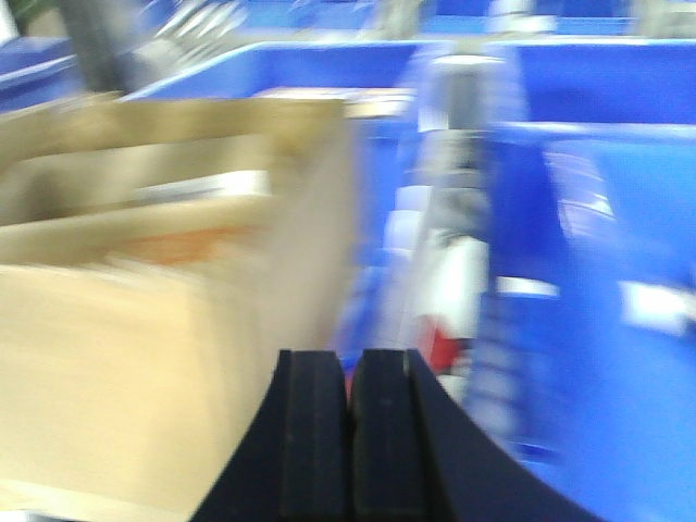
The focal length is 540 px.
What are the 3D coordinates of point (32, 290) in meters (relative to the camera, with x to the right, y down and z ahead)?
(-0.128, 0.019, 0.219)

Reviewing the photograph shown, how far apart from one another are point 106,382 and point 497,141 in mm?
391

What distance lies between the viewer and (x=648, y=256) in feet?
1.52

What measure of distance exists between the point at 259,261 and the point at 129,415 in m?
0.09

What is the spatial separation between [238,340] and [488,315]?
0.34 metres

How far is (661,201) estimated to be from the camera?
441 millimetres

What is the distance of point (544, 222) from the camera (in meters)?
0.49

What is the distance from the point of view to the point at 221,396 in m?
0.23

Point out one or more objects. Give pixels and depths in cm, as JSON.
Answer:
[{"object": "blurred carton", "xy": [143, 348], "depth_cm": 22.2}]

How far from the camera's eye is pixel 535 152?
1.592ft

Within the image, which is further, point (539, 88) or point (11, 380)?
point (539, 88)

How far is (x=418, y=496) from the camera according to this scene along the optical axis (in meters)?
0.07

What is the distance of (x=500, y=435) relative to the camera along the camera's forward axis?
1.307 ft

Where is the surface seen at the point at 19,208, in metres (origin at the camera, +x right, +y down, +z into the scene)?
(-0.232, -0.025, 0.383)

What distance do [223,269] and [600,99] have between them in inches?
29.91

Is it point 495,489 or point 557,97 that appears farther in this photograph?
point 557,97

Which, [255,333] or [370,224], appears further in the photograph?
[370,224]

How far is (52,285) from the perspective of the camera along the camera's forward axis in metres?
0.21
